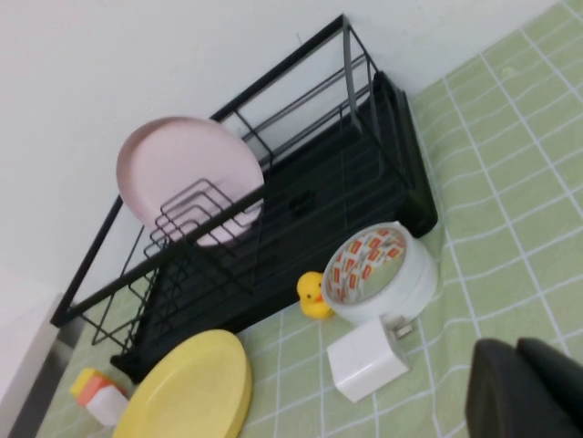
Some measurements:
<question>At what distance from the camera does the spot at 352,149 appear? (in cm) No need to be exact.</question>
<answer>Looks like 60 cm.</answer>
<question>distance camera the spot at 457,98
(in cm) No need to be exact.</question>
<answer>Somewhere near 55 cm.</answer>
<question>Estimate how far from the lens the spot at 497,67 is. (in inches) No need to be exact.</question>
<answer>The camera is 21 in from the spot at 497,67.</answer>
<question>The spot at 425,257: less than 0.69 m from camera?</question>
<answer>yes</answer>
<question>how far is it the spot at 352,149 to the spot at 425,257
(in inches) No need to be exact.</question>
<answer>Approximately 8 in.</answer>
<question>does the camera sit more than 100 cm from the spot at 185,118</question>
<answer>no</answer>
